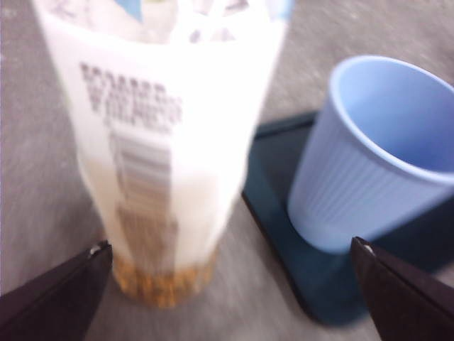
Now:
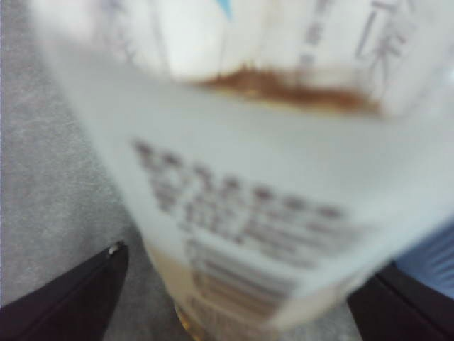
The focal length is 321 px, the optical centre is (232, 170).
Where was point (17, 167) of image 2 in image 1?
out of view
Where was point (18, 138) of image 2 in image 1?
out of view
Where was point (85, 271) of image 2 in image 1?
on the gripper
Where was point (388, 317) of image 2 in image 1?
on the gripper
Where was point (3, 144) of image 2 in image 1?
out of view
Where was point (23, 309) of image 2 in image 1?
on the gripper
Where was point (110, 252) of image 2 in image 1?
on the gripper
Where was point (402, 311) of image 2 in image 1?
on the gripper
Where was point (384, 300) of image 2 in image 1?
on the gripper
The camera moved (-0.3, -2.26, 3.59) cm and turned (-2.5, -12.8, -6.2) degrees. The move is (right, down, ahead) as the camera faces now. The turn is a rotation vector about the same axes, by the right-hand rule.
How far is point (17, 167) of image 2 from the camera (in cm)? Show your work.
In image 1: out of view, so can't triangulate
Estimated depth ≈ 22.1 cm
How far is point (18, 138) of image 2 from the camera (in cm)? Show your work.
In image 1: out of view, so can't triangulate
Estimated depth ≈ 23.3 cm
